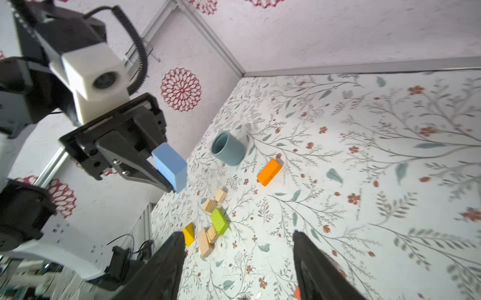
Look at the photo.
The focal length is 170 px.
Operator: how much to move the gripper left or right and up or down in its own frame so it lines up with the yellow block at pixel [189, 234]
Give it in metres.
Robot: 0.13 metres to the left; 0.33 metres down.
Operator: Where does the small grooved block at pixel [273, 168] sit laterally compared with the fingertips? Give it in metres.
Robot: 0.08 metres to the right.
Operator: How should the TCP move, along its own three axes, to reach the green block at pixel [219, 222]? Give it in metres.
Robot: 0.04 metres to the left; 0.25 metres down; 0.23 metres forward.
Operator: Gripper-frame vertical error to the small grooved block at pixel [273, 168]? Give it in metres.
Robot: 0.12 metres down.
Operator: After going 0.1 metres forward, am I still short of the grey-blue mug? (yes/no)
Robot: Yes.
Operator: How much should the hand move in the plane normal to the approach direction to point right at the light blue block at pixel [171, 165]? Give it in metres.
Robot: 0.06 metres to the left; 0.01 metres up.
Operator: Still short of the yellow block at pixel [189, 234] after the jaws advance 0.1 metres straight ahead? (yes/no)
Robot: Yes.
